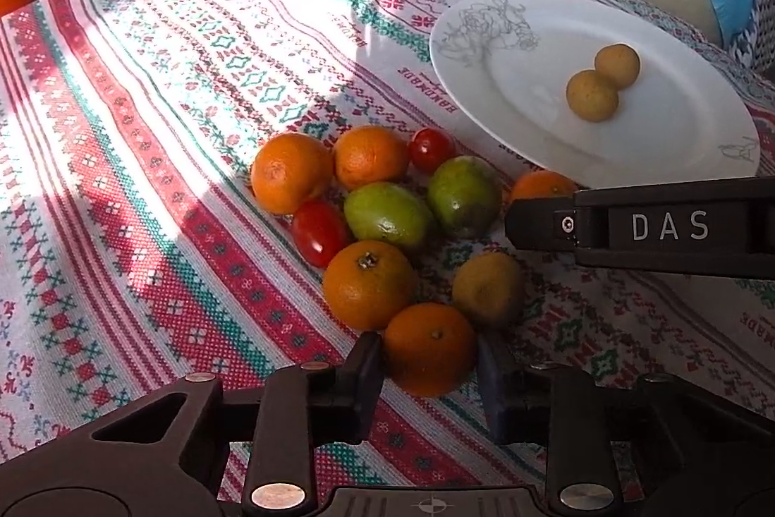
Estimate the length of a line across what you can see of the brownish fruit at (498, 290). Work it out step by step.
Real span ≈ 2.5 cm
Edge pixels: (451, 290), (525, 290)
Span in pixels = 525 - 451 = 74 px
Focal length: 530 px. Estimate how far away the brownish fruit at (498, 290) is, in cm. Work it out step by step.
Depth = focal length × real span / span in pixels = 530 × 2.5 / 74 = 17.9 cm
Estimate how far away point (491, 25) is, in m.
0.31
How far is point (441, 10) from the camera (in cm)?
32.8
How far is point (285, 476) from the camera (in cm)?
6.6
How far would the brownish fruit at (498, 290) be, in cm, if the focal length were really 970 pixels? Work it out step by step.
Depth = focal length × real span / span in pixels = 970 × 2.5 / 74 = 32.8 cm
